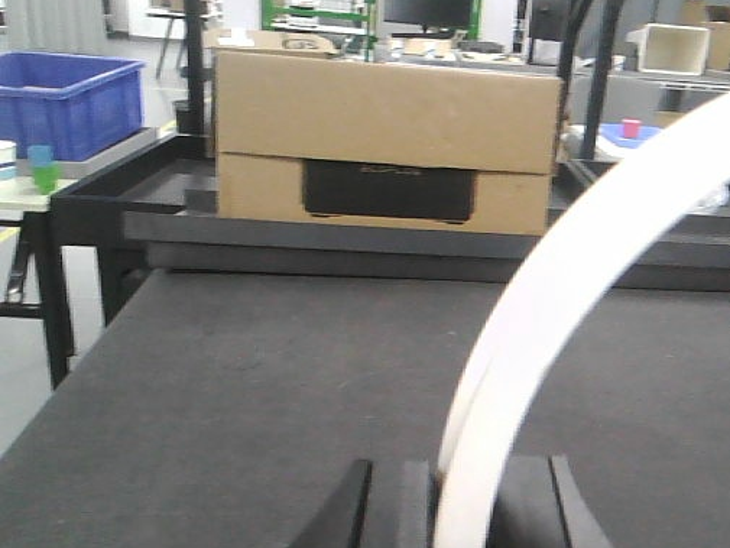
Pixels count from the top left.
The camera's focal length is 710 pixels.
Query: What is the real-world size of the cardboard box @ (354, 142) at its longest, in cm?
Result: About 44.8 cm
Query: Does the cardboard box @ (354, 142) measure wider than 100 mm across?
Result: Yes
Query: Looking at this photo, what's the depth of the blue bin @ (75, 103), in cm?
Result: About 146.0 cm
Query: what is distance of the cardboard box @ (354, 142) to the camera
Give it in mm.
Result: About 956 mm
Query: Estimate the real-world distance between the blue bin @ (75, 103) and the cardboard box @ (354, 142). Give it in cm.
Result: About 82.8 cm
